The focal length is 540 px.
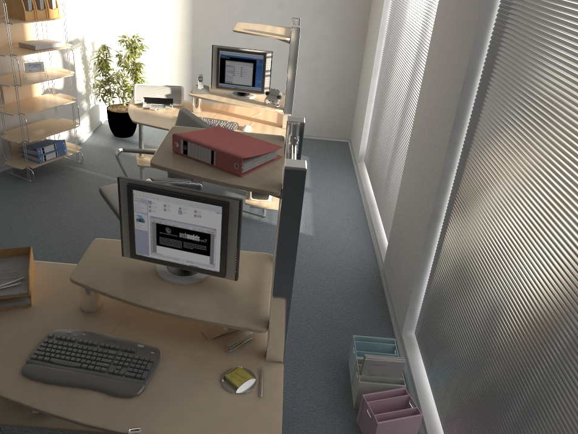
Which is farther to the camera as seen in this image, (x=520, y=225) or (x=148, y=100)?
(x=148, y=100)

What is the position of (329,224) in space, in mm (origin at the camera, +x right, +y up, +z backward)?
(350, -69, -4710)

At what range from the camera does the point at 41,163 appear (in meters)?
4.95

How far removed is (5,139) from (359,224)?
3.21 m

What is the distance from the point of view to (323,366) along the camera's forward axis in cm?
319

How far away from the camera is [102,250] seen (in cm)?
243

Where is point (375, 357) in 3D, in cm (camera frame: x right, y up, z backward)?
(45, -73, -284)

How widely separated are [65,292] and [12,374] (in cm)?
50

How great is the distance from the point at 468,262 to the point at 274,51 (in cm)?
423

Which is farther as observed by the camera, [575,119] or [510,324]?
[510,324]

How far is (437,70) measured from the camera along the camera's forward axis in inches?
124

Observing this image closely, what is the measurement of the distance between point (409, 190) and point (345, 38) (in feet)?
10.2

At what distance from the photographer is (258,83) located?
15.3ft

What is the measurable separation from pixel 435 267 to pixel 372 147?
2.55m

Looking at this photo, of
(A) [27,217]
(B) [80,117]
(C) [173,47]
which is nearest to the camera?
(A) [27,217]

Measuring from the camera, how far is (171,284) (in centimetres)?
226

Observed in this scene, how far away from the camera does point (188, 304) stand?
2.16 meters

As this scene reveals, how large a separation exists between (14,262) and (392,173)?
2.91m

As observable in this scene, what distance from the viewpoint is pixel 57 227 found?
4.25m

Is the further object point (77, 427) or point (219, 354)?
point (77, 427)

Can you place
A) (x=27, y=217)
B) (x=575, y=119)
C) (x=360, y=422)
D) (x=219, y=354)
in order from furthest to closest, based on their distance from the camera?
1. (x=27, y=217)
2. (x=360, y=422)
3. (x=219, y=354)
4. (x=575, y=119)

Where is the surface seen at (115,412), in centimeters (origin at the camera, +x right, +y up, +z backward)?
(-59, -67, -186)

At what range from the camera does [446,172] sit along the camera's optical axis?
2914 millimetres
